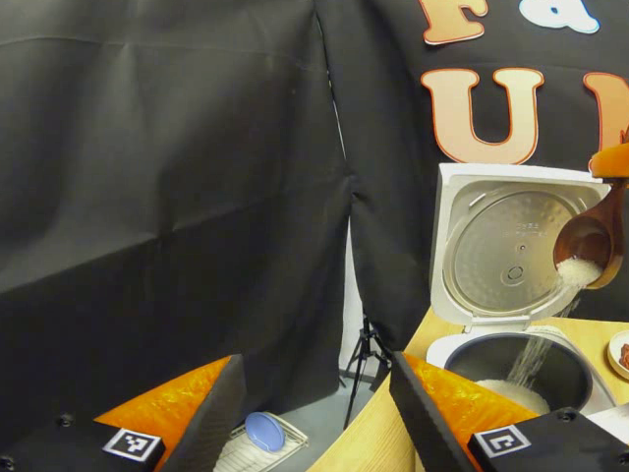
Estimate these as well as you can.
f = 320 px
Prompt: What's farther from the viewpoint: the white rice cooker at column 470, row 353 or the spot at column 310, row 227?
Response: the spot at column 310, row 227

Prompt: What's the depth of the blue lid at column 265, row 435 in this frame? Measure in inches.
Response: 39.8 inches

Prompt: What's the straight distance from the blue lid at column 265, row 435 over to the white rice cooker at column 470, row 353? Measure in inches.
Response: 41.2 inches

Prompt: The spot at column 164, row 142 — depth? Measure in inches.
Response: 18.2 inches

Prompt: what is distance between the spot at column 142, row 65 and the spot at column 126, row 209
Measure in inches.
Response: 11.5 inches

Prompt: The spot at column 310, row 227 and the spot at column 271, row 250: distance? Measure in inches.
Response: 7.0 inches

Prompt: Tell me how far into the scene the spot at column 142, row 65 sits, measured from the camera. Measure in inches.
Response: 16.1 inches

